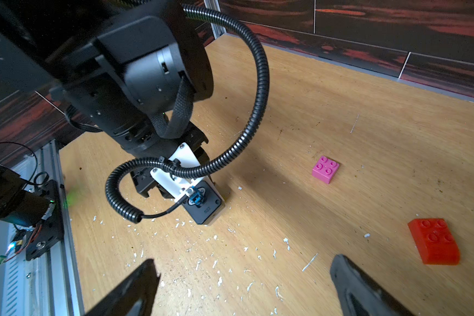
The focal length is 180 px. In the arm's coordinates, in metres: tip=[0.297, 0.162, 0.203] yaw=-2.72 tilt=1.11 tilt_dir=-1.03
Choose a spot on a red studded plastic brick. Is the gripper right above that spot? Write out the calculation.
Red studded plastic brick: at (433, 238)
Where the gripper would land: (273, 292)
Offset right in the picture ≈ 0.199 m
Offset up in the picture ≈ 0.050 m
Picture right, in the arm's axes = (cos(yaw), sin(yaw)) = (cos(-2.72), sin(-2.72)) = (-0.912, -0.409)
Picture up, in the arm's axes = (-sin(yaw), cos(yaw)) = (0.409, -0.912)
Move = offset right × picture right + offset up × picture up = 0.199 × (-0.912, -0.409) + 0.050 × (0.409, -0.912) = (-0.161, -0.127) m
Target = tip + move = (0.297, 0.162) + (-0.161, -0.127) = (0.136, 0.035) m
Length of the move = √((-0.161)² + (-0.127)²) = 0.205 m
Lined up (within 0.02 m)? 0.205 ≥ 0.02, so no
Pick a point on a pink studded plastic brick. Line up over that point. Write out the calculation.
Pink studded plastic brick: at (326, 167)
Where the gripper would land: (273, 292)
Offset right in the picture ≈ 0.105 m
Offset up in the picture ≈ 0.160 m
Picture right, in the arm's axes = (cos(yaw), sin(yaw)) = (cos(-2.72), sin(-2.72)) = (-0.912, -0.409)
Picture up, in the arm's axes = (-sin(yaw), cos(yaw)) = (0.409, -0.912)
Move = offset right × picture right + offset up × picture up = 0.105 × (-0.912, -0.409) + 0.160 × (0.409, -0.912) = (-0.030, -0.189) m
Target = tip + move = (0.297, 0.162) + (-0.030, -0.189) = (0.267, -0.027) m
Length of the move = √((-0.030)² + (-0.189)²) = 0.191 m
Lined up already (within 0.02 m)? 0.191 ≥ 0.02, so no
